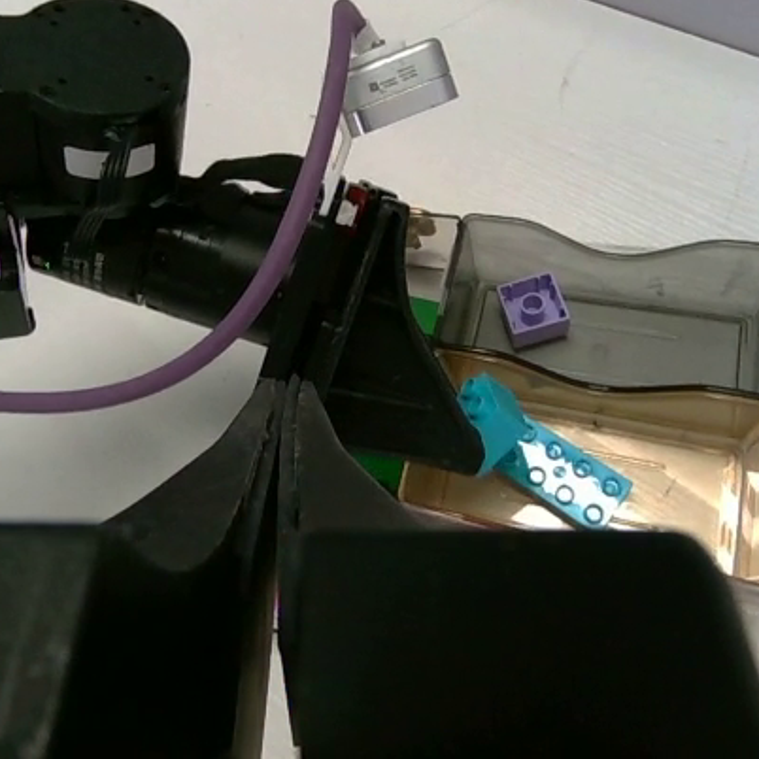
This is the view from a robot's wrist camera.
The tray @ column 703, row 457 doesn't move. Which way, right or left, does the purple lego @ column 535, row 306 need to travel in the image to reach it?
right
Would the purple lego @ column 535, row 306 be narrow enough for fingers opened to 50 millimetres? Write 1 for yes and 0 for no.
1
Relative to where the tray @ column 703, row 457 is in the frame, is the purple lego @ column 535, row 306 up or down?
up
